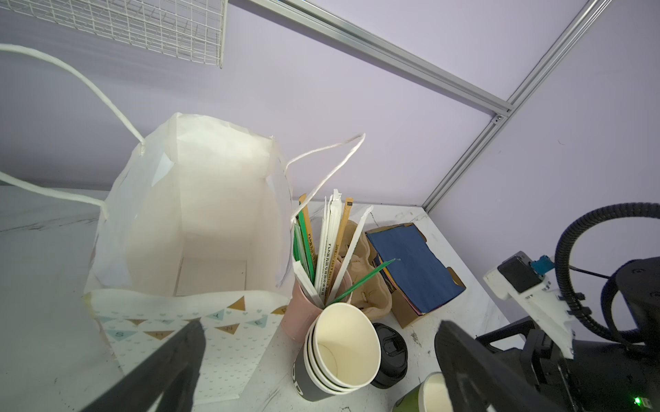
> What's the z-distance of the white paper bag at (200, 213) from the camera?
36.0 cm
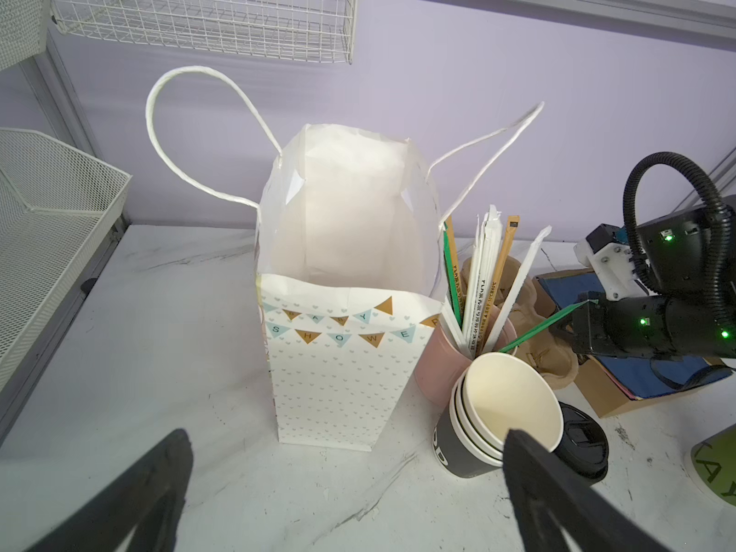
> What's the z-distance of the white paper gift bag at (338, 372) from the camera?
24.3 cm
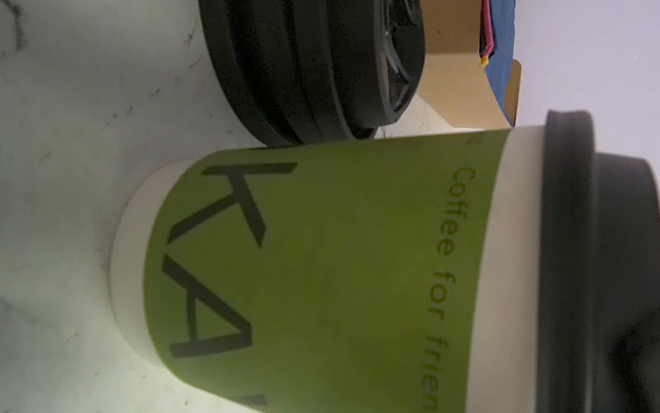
> What's the z-distance of pixel (183, 208) from the camera?
12.2 cm
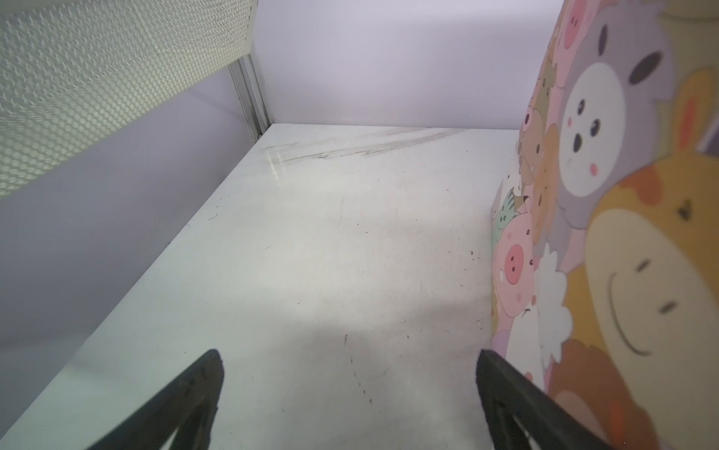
> What's the z-distance of the gift bag at (607, 195) from the camera?
7.6 cm
